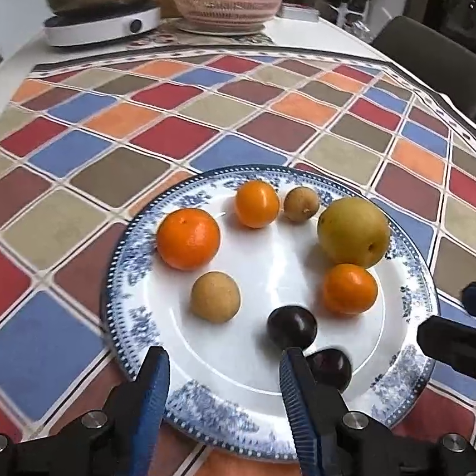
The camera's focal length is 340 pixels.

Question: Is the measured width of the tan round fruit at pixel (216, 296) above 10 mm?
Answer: yes

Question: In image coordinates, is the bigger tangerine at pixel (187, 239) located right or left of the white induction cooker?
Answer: right

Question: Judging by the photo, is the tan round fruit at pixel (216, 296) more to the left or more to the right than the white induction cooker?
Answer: right

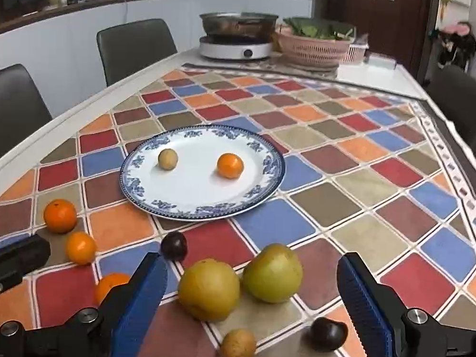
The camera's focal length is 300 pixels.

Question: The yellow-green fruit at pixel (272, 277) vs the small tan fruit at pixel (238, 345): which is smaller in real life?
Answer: small tan fruit

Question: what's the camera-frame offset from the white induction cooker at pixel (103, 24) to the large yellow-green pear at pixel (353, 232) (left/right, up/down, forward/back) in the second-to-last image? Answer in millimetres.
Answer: right: 297; down: 418; back: 271

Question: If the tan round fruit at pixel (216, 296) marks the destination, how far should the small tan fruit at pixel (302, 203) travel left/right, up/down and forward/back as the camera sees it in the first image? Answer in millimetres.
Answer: left: 60; down: 61; back: 53

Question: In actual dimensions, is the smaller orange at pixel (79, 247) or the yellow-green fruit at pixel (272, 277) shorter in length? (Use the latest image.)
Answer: smaller orange

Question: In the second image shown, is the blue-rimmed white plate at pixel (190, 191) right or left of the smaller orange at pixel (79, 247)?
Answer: right

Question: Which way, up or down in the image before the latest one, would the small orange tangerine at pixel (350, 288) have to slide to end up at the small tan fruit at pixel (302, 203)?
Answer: up

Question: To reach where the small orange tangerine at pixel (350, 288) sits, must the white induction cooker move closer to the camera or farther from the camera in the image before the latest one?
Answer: closer

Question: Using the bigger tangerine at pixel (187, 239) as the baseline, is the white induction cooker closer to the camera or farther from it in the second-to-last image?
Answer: farther

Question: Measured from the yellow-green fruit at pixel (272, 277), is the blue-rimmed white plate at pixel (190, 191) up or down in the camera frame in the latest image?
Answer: up

